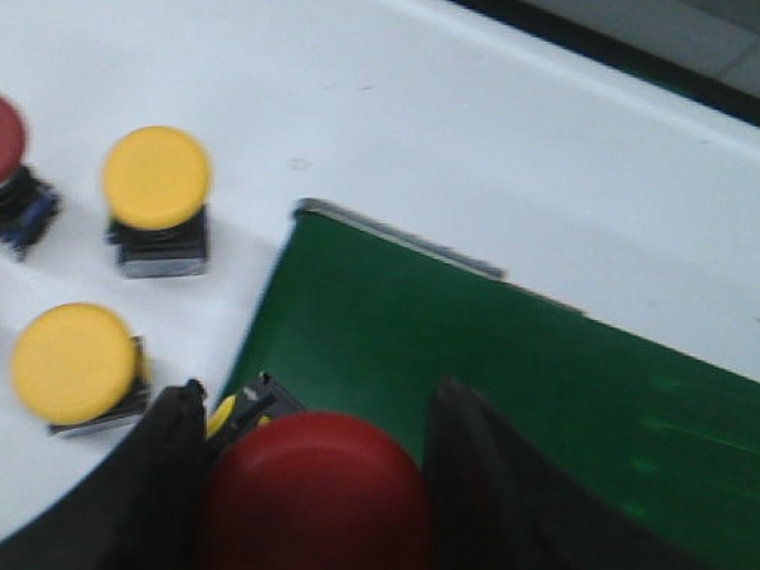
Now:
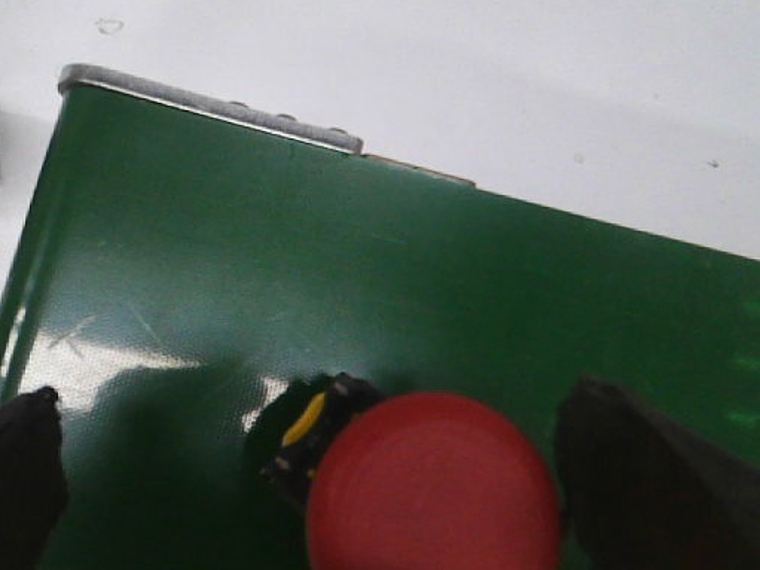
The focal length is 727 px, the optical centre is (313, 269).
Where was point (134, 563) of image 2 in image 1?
hidden
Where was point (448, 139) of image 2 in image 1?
[547, 276]
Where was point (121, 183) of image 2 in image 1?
[333, 284]
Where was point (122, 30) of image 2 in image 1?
[308, 168]
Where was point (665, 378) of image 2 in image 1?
[727, 478]
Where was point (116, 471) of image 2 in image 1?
hidden
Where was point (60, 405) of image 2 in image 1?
hidden
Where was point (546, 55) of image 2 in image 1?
[628, 219]
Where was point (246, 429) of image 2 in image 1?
hidden
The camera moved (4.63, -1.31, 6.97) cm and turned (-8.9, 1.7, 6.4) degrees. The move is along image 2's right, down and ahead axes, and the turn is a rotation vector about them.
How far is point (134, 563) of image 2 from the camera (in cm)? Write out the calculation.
Match in image 1: hidden, so can't triangulate
Estimated depth ≈ 17.0 cm
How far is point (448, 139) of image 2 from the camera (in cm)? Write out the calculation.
Match in image 1: (547, 276)
Lens distortion: small
With the camera's turn undone = (547, 276) rotated by (8.9, -1.7, -6.4) degrees = (519, 138)
Shift in x = 519 - 448 = 71 px
Pixels from centre = 519 - 313 = 206 px
Depth = (focal length * move right - pixels from centre * move ahead) / shift = (727 * 4.63 - 206 * 6.97) / 71 = (3366.01 - 1435.82) / 71 = 1930.19 / 71 = 27.2 cm
